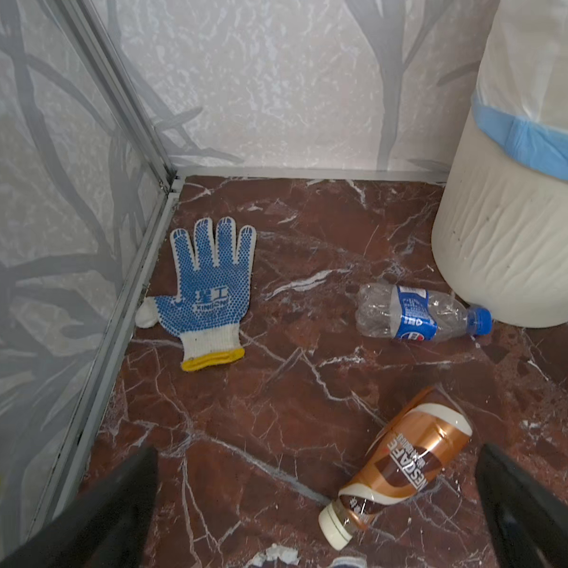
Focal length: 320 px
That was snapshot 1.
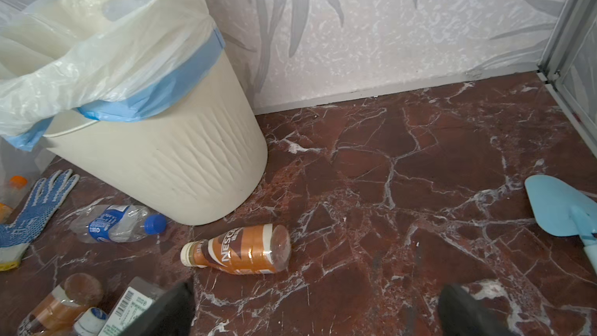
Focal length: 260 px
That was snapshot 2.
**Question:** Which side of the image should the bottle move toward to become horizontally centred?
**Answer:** Right.

